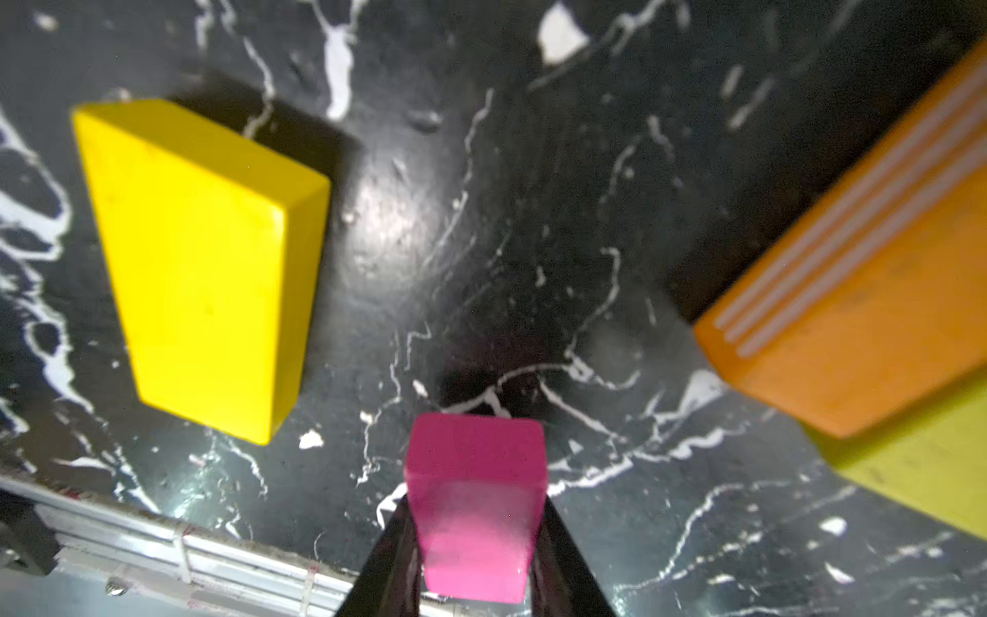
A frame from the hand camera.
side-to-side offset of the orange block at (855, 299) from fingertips Right: 52 mm
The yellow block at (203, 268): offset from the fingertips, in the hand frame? Left: 46 mm, then up: 69 mm, then back: 9 mm
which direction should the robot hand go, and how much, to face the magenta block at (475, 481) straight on Left: 1 mm, then up: 29 mm
